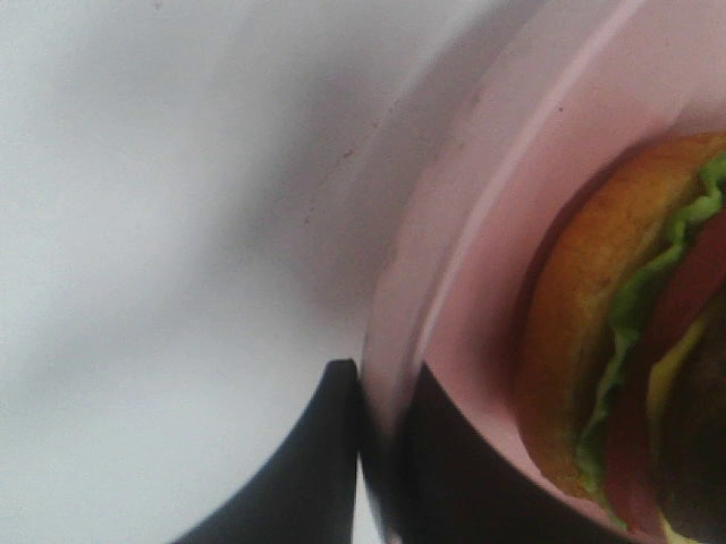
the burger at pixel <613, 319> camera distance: 4.7 inches
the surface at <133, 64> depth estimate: 5.3 inches
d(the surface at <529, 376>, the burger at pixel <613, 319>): 0.9 inches
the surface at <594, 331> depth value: 4.8 inches
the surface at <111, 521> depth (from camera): 6.7 inches
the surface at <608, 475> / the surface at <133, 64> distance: 5.5 inches
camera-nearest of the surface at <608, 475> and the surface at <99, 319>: the surface at <608, 475>
